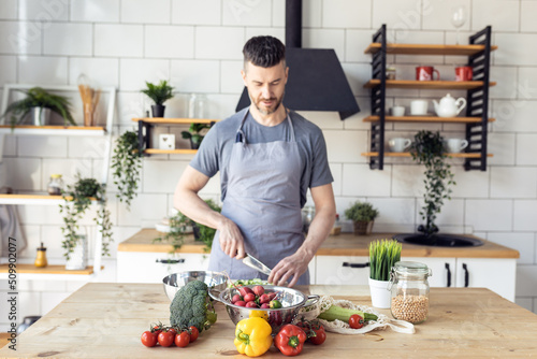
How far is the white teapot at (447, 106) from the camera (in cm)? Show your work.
Opposite edges: (433, 102), (466, 102)
Physical size ~ 22.0 cm
Size in the image = 466 - 433 = 33 px
Focal length ~ 500 px
Depth = focal length * physical size / size in the image = 500 * 22.0 / 33 = 333.3 cm
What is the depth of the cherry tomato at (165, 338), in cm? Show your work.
Opposite edges: (157, 338), (174, 338)
Physical size ~ 4.4 cm
Size in the image = 174 - 157 = 17 px
Depth = focal length * physical size / size in the image = 500 * 4.4 / 17 = 129.4 cm
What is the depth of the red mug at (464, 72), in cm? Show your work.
Opposite edges: (455, 73), (472, 73)
Physical size ~ 11.7 cm
Size in the image = 472 - 455 = 17 px
Depth = focal length * physical size / size in the image = 500 * 11.7 / 17 = 344.1 cm
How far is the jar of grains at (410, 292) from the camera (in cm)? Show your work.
Opposite edges: (411, 261), (407, 321)
Physical size ~ 18.4 cm
Size in the image = sqrt((411 - 407)**2 + (321 - 261)**2) = 60 px
Depth = focal length * physical size / size in the image = 500 * 18.4 / 60 = 153.3 cm
